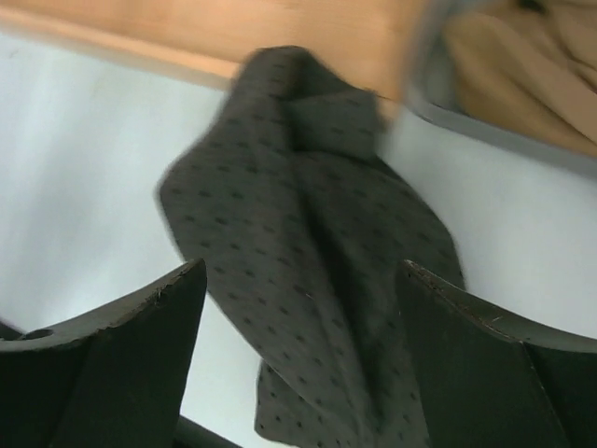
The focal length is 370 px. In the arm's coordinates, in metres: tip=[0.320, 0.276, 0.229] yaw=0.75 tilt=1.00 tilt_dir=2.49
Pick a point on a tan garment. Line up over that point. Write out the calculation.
Tan garment: at (525, 63)
Going straight down, the gripper lands at: (347, 258)
Offset right in the picture: about 0.131 m
Offset up in the picture: about 0.139 m
Picture right, in the arm's axes = (cos(yaw), sin(yaw)) = (cos(0.75), sin(0.75)) = (0.732, 0.682)
Picture up, in the arm's axes = (-sin(yaw), cos(yaw)) = (-0.682, 0.732)
Move = offset right * picture right + offset up * picture up = 0.131 * (0.732, 0.682) + 0.139 * (-0.682, 0.732) = (0.001, 0.191) m
Goal = tip + move = (0.320, 0.276) + (0.001, 0.191) = (0.321, 0.467) m
Length of the move = sqrt(0.001^2 + 0.191^2) = 0.191 m
Lined up already (within 0.02 m)? 0.191 >= 0.02, so no
